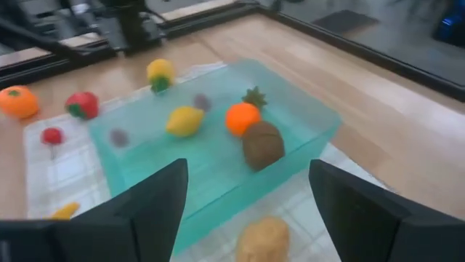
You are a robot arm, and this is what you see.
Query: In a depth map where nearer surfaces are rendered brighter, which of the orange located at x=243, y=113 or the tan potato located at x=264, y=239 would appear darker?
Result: The orange.
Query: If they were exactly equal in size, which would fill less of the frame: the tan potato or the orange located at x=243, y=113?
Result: The orange.
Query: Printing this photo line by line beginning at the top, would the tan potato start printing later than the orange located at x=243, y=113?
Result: Yes.
